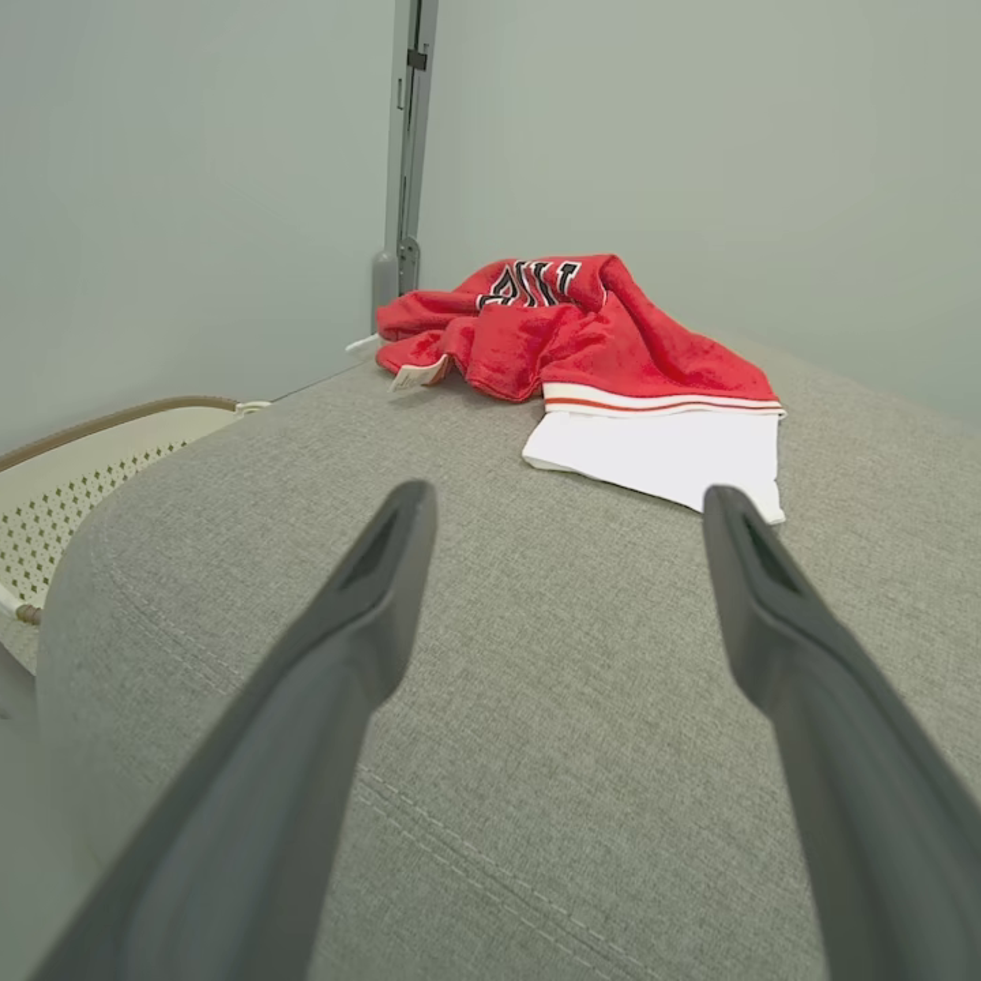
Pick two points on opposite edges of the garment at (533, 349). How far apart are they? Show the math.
Real span ~ 27.5 cm
Endpoints: (381, 309), (780, 416)
Apparent span = sqrt((780 - 381)**2 + (416 - 309)**2) = 413 px
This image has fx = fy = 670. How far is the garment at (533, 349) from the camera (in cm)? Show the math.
Distance from the camera = focal length * real span / apparent span = 670 * 27.5 / 413 = 44.6 cm
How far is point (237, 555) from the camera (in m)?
0.285
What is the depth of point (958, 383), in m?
0.766
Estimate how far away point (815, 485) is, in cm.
36.6
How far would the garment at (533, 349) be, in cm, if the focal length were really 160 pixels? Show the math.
Distance from the camera = focal length * real span / apparent span = 160 * 27.5 / 413 = 10.7 cm
